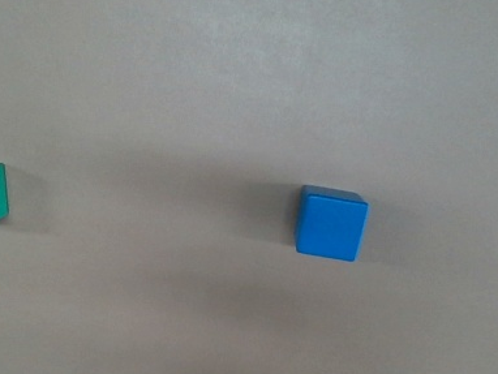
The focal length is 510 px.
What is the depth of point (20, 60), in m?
0.432
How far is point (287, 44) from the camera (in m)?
0.410
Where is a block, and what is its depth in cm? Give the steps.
Pixel: (331, 219)
Edge pixels: (297, 218), (364, 228)
Span in pixels = √((364 − 297)² + (228 − 218)²) = 68 px
Actual span ≈ 5.4 cm
Depth = focal length × actual span ÷ span in pixels = 510 × 5.4 ÷ 68 = 40.5 cm
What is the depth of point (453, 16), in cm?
39.3
